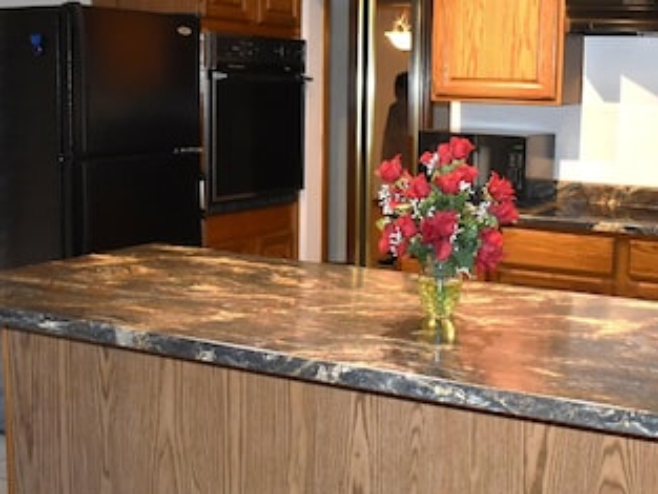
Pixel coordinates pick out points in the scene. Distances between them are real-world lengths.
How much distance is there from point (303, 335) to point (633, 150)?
2.93 meters

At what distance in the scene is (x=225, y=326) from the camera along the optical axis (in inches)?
94.6

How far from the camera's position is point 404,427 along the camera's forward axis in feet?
7.44

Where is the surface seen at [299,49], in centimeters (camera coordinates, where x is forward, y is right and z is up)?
(534, -15, 100)

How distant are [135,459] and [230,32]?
2.75 metres

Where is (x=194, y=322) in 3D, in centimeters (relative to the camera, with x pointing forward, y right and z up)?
(244, -31, -17)

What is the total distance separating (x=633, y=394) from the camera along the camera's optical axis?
6.17ft

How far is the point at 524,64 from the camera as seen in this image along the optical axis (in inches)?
180

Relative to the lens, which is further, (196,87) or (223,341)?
(196,87)

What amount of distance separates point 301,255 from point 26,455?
2.85m

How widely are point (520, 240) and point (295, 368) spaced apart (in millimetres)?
2536

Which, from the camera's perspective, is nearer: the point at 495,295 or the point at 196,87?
the point at 495,295

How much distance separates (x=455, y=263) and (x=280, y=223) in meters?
3.17

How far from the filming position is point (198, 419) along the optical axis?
2551mm

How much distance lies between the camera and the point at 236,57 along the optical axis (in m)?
4.93

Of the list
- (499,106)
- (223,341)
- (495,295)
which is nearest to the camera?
(223,341)

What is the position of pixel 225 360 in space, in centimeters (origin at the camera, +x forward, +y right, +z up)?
(225, -22, -24)

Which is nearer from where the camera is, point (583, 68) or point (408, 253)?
point (408, 253)

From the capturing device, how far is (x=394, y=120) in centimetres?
724

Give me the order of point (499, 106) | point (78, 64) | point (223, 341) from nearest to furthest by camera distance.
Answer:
point (223, 341)
point (78, 64)
point (499, 106)

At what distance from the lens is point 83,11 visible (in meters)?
4.17

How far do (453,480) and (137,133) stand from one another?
265 centimetres

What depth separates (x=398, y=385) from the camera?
2.04 meters
